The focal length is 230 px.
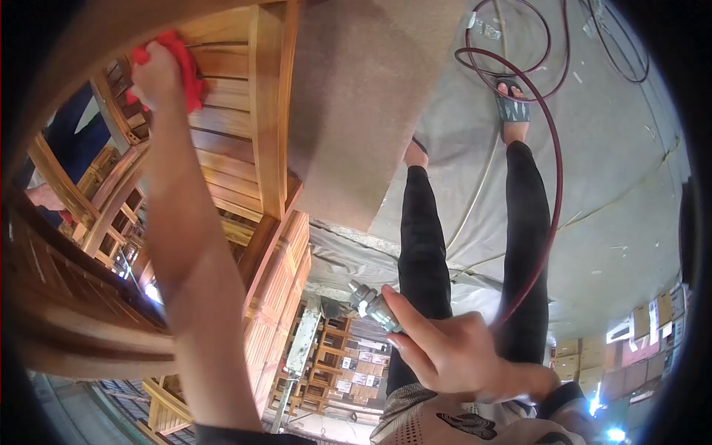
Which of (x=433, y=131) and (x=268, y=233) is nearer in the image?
(x=268, y=233)

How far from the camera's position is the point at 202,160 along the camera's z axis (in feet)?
1.181

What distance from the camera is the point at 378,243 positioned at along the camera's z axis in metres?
1.381

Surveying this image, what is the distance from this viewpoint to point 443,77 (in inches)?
19.57

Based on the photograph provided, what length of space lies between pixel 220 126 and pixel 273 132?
100 millimetres

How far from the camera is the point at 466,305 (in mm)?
2087

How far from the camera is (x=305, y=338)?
2.993 m

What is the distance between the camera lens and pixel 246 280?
400mm

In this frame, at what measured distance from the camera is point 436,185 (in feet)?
2.918

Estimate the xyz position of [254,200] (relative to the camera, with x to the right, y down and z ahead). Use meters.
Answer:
(-0.193, -0.069, 0.436)

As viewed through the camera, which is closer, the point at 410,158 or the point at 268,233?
the point at 268,233

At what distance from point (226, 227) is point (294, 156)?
0.687m

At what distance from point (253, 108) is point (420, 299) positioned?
1.638 ft

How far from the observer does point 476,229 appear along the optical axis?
1.020 m

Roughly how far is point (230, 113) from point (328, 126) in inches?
7.69

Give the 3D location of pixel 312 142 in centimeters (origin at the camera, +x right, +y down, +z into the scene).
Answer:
(-7.7, -19.3, 45.1)

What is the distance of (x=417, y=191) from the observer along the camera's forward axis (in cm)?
63.9

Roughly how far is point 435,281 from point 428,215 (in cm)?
19.6

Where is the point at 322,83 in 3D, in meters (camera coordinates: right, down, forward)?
(-0.046, -0.255, 0.324)

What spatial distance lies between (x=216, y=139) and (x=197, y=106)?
72mm
